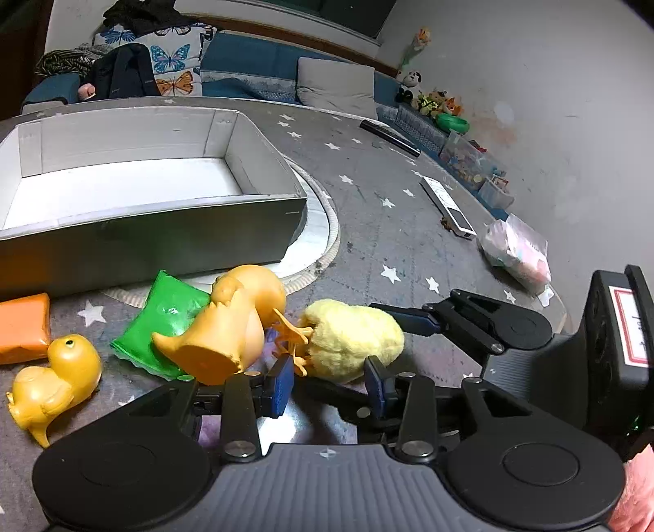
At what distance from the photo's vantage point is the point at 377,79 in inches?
77.70

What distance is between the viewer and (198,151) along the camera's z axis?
12.60 inches

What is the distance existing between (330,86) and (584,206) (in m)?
1.853

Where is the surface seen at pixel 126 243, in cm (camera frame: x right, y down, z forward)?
(-13.0, -2.9, 16.2)

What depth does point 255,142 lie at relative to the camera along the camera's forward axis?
290mm

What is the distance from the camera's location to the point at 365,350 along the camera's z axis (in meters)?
0.163

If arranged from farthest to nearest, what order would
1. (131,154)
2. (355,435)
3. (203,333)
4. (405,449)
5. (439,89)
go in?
(439,89), (131,154), (355,435), (203,333), (405,449)

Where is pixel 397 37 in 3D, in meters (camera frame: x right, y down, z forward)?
(0.647, -2.402, 2.119)

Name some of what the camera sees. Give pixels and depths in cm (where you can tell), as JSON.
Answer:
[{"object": "large orange rubber duck", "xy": [229, 327], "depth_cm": 14.9}, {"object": "green packet", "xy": [164, 323], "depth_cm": 16.0}, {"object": "orange block", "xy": [23, 327]}, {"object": "counter", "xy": [368, 229], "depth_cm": 36.1}, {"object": "small yellow duck", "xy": [53, 377]}, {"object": "open grey container", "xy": [155, 242], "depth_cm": 17.6}]

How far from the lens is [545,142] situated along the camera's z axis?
1483mm

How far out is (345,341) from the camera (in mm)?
161

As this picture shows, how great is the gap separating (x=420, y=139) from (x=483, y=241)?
1.931 metres

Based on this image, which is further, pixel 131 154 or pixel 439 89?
pixel 439 89

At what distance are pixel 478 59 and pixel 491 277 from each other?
231.9 cm

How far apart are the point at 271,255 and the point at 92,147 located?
0.247m

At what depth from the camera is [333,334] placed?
16.3 centimetres

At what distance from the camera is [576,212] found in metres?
1.431

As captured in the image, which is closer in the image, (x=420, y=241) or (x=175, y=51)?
(x=420, y=241)
